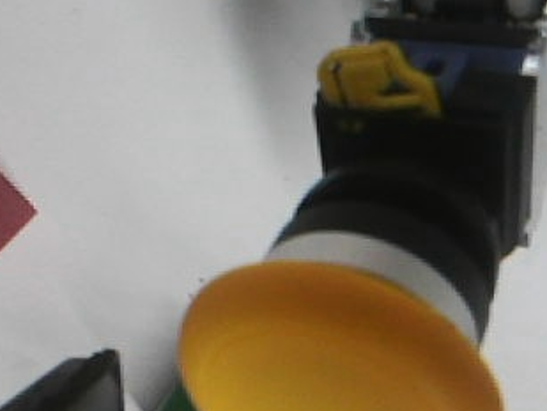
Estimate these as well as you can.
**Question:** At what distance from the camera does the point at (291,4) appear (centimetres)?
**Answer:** 15.1

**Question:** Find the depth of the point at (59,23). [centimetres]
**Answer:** 17.8

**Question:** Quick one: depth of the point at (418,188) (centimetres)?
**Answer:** 10.1

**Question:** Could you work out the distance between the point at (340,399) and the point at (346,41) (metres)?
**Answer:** 0.079

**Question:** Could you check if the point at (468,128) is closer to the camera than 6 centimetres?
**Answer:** no

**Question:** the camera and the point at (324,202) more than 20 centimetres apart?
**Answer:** no

